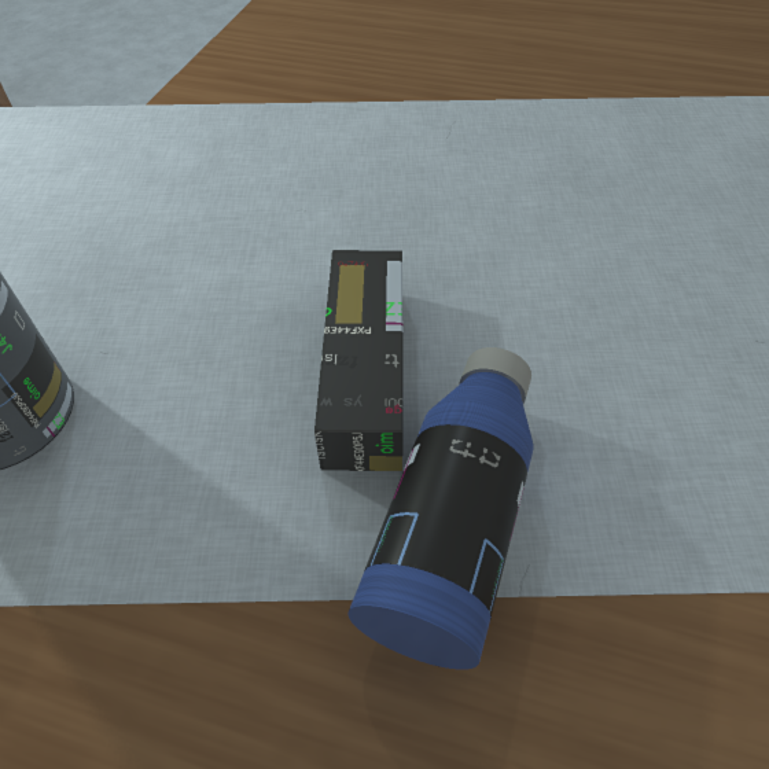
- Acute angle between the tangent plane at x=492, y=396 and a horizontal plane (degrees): 24
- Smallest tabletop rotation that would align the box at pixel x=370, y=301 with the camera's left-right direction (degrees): 89
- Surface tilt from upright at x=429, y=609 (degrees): 81
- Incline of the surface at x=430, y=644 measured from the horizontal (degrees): 90
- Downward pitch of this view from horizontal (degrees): 52
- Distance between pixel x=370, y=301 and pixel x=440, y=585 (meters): 0.148
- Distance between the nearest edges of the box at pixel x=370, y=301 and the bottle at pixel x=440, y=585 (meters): 0.005
